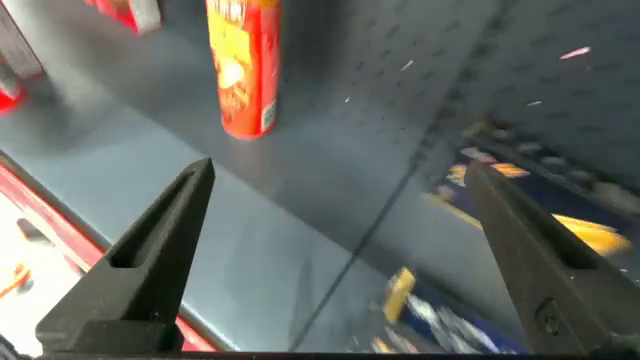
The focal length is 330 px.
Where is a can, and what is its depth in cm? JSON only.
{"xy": [243, 19], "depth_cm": 28.9}
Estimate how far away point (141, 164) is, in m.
0.36
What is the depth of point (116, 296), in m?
0.07
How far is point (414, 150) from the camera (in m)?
0.40
